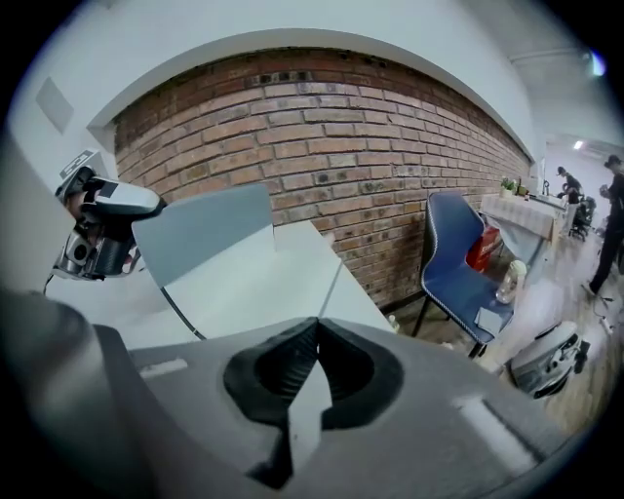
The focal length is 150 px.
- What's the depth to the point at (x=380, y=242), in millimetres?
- That's 709 millimetres.
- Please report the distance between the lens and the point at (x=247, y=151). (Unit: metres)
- Its depth is about 0.445 metres.
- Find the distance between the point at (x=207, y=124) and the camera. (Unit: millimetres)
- The point at (x=207, y=124) sits about 370 millimetres away.
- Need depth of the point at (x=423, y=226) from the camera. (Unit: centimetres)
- That's 74.0 centimetres.
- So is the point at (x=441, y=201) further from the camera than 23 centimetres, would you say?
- yes
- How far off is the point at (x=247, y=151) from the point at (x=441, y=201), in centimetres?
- About 81.4 centimetres apart.
